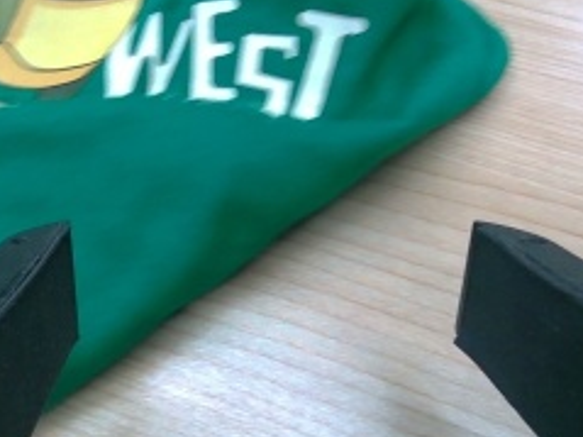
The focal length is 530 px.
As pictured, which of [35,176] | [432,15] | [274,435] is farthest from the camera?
[432,15]

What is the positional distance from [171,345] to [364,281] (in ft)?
0.170

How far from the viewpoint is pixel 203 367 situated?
4.97 inches

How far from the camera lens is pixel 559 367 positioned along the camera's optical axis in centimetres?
7.9

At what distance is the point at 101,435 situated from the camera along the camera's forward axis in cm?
11.6

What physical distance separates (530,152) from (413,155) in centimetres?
3.4

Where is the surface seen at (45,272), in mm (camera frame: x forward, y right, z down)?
(76, -37, 8)

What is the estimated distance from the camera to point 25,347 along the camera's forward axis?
0.070m

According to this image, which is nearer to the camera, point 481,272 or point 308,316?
point 481,272

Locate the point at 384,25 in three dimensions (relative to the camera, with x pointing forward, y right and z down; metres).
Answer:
(0.181, 0.030, -0.064)

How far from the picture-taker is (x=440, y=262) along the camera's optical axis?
14.5cm

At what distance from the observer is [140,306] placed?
127mm

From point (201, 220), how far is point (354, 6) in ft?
0.315

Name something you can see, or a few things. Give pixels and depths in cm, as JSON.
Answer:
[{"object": "green cloth", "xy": [71, 169], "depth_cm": 14.5}]

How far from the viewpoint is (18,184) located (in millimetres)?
143

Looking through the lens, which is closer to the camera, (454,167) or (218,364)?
(218,364)

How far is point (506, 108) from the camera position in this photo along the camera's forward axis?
0.580ft

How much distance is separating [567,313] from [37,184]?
129 millimetres
